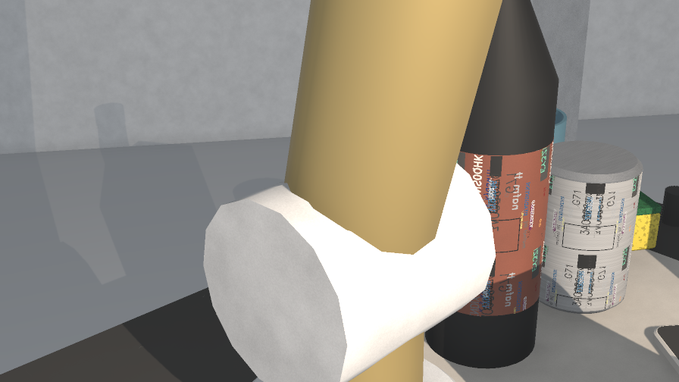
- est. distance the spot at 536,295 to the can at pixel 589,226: 6.7 cm
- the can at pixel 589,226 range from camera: 55.7 cm
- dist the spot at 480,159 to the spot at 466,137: 1.5 cm
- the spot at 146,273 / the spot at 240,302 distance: 213.1 cm
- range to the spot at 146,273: 244.4 cm
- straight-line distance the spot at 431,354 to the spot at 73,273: 209.5 cm
